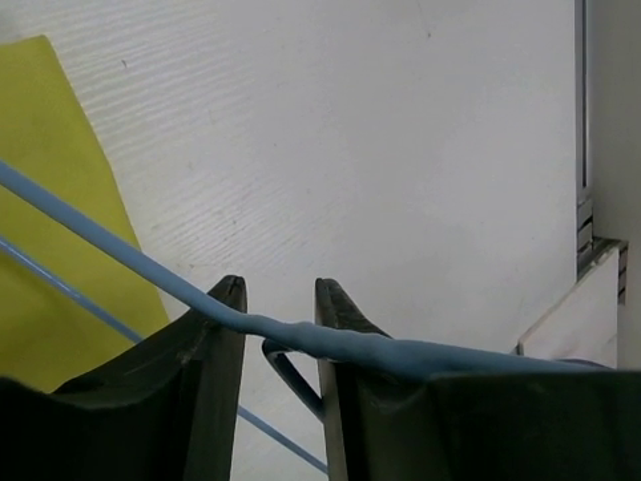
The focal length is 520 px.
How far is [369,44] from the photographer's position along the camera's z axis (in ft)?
0.979

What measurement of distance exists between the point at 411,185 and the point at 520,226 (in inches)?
6.20

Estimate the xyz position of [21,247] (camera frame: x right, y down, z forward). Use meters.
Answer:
(-0.115, 0.003, 0.195)

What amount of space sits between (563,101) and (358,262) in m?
0.256

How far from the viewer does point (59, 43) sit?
0.197 metres

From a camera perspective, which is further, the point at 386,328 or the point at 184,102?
the point at 386,328

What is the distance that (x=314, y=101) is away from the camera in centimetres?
28.4

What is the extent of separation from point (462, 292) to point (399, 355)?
1.159ft

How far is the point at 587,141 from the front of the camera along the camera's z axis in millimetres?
538

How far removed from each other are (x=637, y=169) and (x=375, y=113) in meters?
0.374

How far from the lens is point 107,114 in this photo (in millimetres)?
215

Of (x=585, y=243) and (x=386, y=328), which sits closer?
(x=386, y=328)

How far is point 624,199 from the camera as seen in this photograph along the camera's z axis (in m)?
0.573

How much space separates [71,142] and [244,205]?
9.6 centimetres

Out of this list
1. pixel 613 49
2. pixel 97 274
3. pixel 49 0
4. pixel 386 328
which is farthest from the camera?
pixel 613 49

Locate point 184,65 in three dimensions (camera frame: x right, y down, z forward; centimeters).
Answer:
(-6.2, -7.9, 23.2)

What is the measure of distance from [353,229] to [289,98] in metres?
0.094

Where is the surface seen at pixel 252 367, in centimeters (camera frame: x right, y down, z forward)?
(-4.0, 7.4, 30.2)

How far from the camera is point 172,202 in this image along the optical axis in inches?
9.64

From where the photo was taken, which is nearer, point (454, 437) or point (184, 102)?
point (454, 437)

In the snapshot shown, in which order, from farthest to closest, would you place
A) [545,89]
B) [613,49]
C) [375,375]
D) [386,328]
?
[613,49] → [545,89] → [386,328] → [375,375]

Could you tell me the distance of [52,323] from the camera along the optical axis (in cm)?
21.2

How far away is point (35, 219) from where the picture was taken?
0.195m
